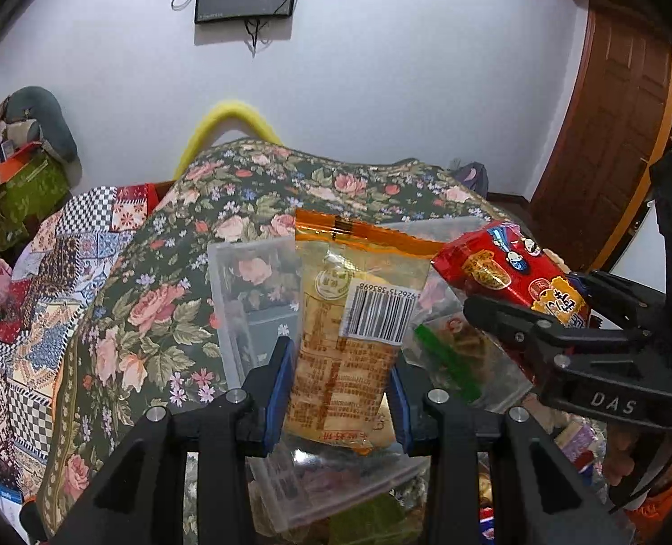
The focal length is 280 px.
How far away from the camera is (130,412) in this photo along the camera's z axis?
0.141 meters

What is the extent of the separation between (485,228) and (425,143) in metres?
1.459

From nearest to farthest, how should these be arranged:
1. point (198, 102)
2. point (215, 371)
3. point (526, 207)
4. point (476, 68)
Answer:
point (215, 371), point (198, 102), point (476, 68), point (526, 207)

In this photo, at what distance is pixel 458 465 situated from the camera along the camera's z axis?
0.047 m

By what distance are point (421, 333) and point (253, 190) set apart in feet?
0.921

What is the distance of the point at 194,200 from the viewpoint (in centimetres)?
34.6

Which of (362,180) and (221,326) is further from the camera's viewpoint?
(362,180)

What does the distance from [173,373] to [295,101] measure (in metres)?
1.232

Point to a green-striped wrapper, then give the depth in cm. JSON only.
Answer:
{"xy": [446, 361], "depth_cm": 20.1}

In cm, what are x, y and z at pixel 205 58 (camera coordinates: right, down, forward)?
(-54.8, -89.7, 79.5)

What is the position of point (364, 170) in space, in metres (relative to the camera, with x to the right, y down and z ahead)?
(0.058, -0.209, 0.534)

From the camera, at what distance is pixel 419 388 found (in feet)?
0.266

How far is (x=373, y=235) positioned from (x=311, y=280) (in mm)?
25

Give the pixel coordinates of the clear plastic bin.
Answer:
(249, 298)

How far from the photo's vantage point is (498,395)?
180 mm

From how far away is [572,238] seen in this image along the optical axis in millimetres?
1382

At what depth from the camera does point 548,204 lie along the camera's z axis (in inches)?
61.80

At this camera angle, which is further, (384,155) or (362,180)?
(384,155)

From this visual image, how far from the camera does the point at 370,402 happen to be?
96 mm

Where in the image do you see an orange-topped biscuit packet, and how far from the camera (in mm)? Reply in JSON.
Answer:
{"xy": [348, 343], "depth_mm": 90}

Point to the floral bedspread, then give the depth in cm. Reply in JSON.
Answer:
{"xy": [159, 271], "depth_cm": 25.7}
